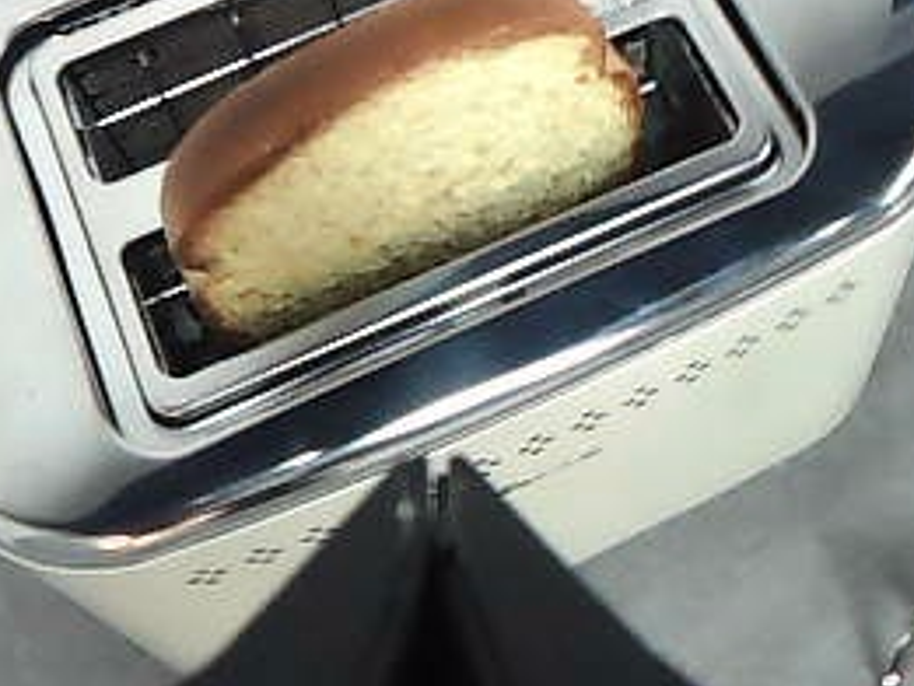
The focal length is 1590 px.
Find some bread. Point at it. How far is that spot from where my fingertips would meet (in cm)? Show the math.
Where the fingertips would meet: pixel (444, 570), depth ~ 12.3 cm
Bread: pixel (464, 113), depth ~ 32.7 cm
Forward = object depth - fingertip depth = 32.7 - 12.3 = 20.4 cm
Right of the fingertips ~ 0.6 cm
Down from the fingertips ~ -4.5 cm
Distance = sqrt(forward**2 + right**2 + down**2) = sqrt(20.4**2 + 0.6**2 + (-4.5)**2) = 20.9 cm
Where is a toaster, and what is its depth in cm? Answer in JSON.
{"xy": [674, 334], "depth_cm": 33.6}
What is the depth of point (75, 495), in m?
0.33
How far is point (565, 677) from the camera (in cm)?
9.2
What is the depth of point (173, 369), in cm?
34.0
